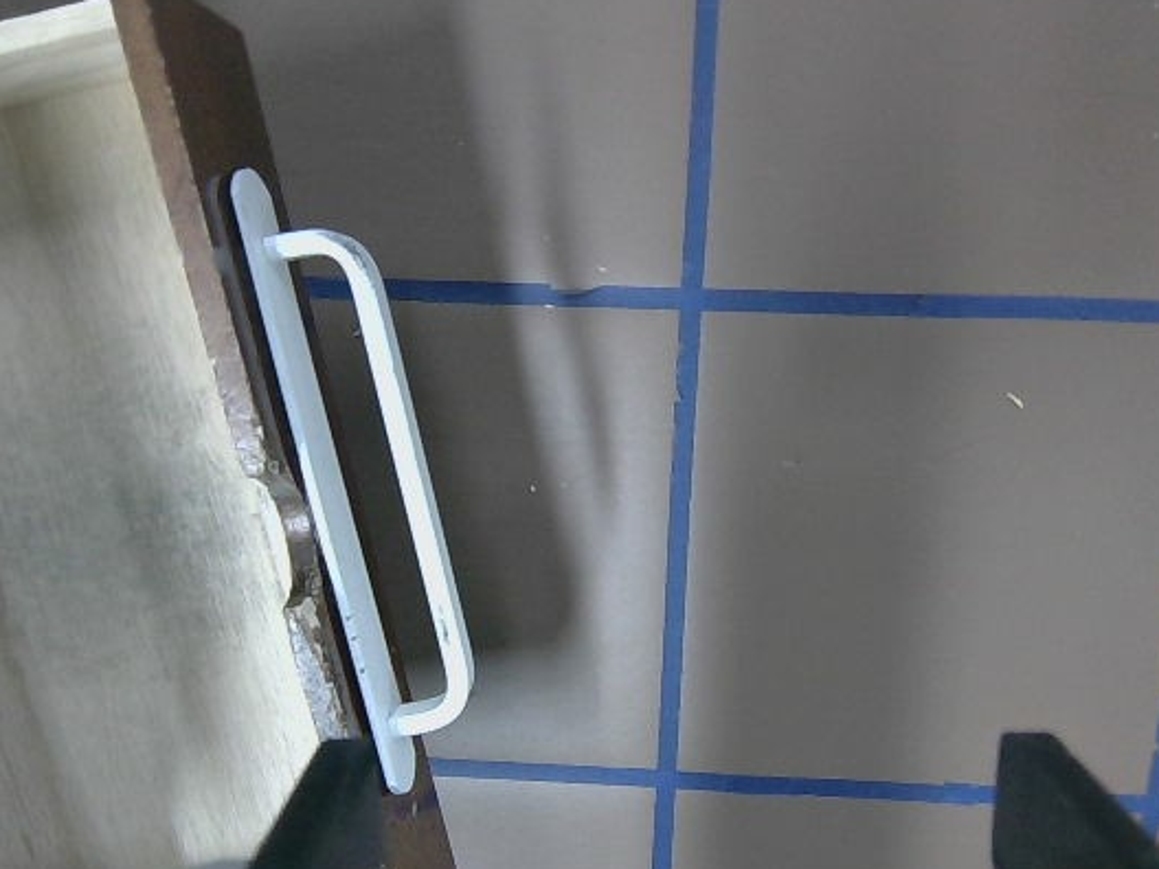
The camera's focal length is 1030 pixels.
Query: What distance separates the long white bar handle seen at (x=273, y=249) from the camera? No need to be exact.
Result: It's about 31 centimeters away.
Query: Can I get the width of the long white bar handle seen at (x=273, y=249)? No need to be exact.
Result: It's about 4 centimeters across.
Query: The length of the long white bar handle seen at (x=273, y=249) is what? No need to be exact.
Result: It measures roughly 16 centimeters.
